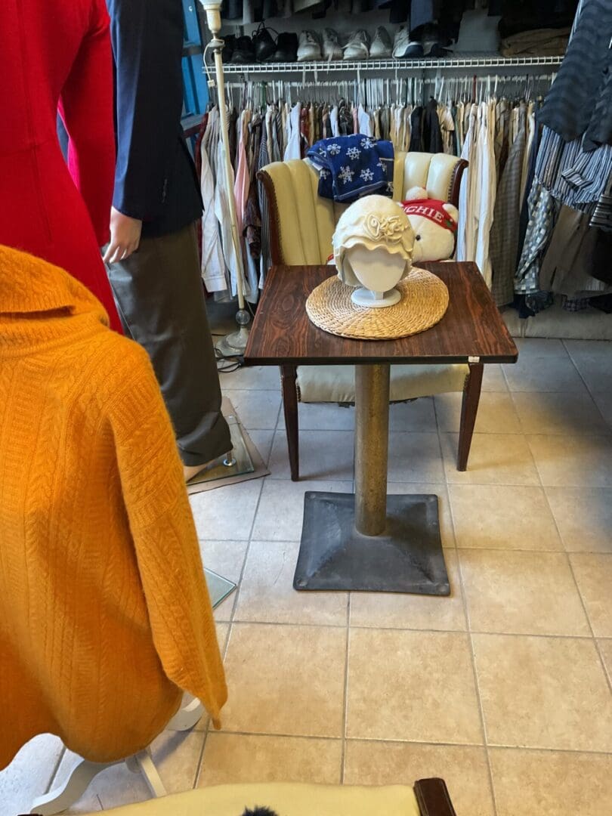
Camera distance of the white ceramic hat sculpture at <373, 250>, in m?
I'd estimate 2.132 m.
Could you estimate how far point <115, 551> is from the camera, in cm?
The camera is 153.0 cm from point <115, 551>.
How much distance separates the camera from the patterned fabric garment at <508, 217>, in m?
Approximately 3.494 m.
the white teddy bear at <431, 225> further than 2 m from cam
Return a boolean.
True
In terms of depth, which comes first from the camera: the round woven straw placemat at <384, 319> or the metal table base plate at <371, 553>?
I'd say the round woven straw placemat.
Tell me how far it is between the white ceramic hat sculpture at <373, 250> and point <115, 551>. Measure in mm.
It's about 1015 mm.
